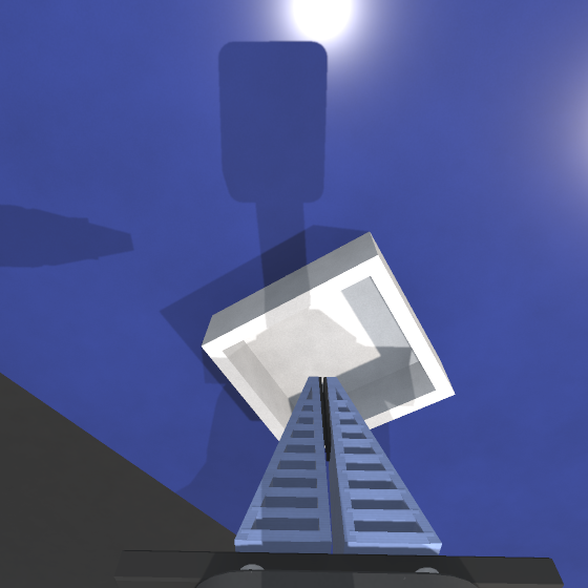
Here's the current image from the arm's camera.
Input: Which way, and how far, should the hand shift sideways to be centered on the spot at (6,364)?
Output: left by 7.3 inches
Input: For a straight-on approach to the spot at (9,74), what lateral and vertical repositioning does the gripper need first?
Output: left by 5.4 inches, up by 3.2 inches
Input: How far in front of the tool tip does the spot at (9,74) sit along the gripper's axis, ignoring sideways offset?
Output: 4.4 inches
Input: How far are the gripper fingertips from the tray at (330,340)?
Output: 4.4 inches
